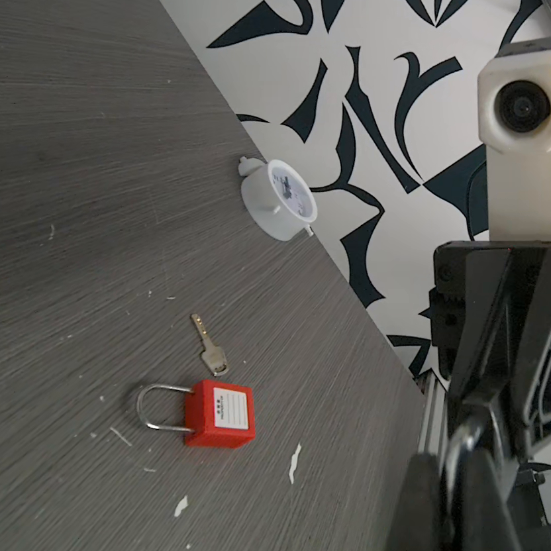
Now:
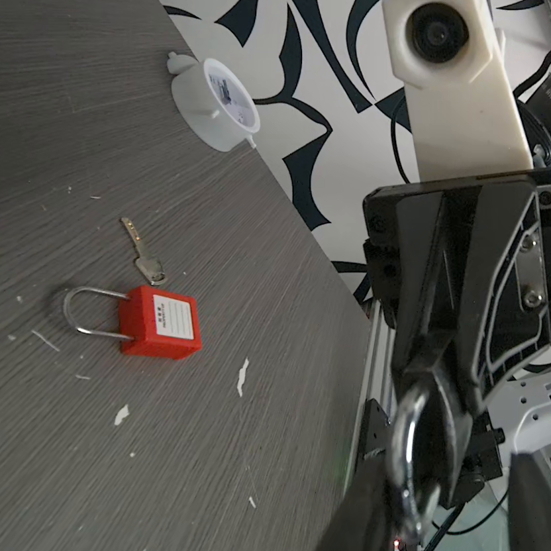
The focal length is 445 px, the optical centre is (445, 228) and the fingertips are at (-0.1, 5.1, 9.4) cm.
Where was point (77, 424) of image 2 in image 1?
[142, 517]
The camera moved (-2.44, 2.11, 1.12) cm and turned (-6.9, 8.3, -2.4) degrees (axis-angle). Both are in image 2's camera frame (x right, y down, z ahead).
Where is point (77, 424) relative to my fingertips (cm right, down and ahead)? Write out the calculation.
Same point in image 1: (142, 517)
Lens distortion: small, but non-square pixels can throw off triangulation
Depth by eye: about 23.8 cm
Right of the camera: about -19.8 cm
Down from the camera: about 9.9 cm
Offset = (right, down, depth) - fingertips = (-19.8, 9.9, 23.8) - (-0.1, 5.1, 9.4) = (-19.7, 4.8, 14.4) cm
Between the fingers? no
